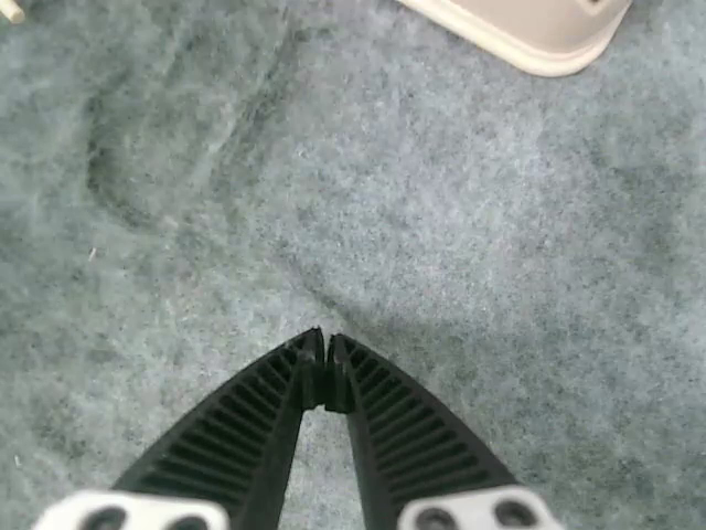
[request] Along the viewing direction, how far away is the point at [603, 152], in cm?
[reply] 14.4
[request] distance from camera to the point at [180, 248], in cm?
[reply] 14.2
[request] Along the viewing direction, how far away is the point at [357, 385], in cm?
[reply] 10.8
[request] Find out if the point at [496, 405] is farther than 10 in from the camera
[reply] Nope.
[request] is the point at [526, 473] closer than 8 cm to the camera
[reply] Nope.
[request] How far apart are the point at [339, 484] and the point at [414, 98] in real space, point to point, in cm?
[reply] 11.0
